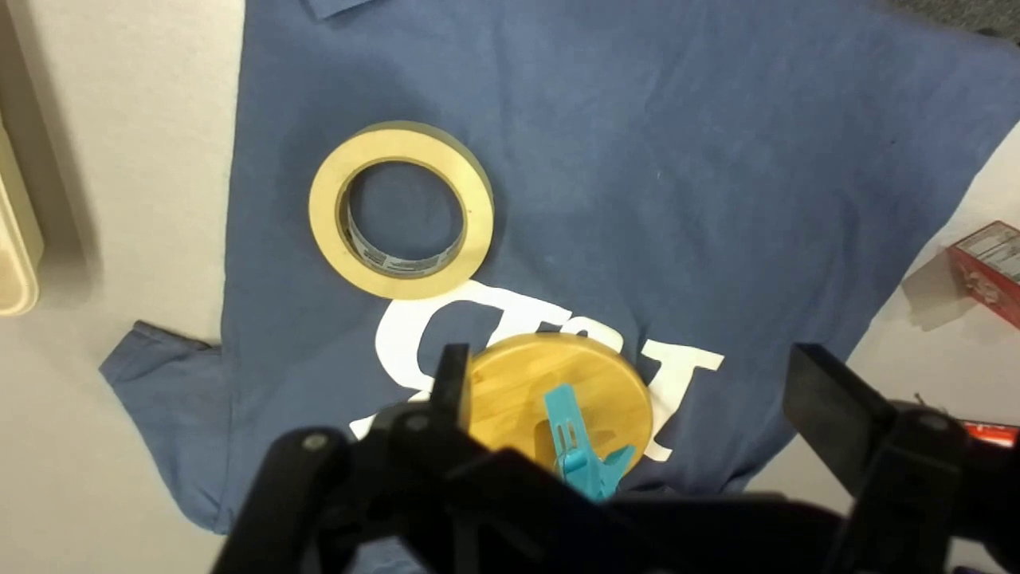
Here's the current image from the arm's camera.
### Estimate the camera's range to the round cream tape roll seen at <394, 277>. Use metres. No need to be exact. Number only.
0.38

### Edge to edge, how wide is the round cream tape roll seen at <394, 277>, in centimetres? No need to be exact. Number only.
11

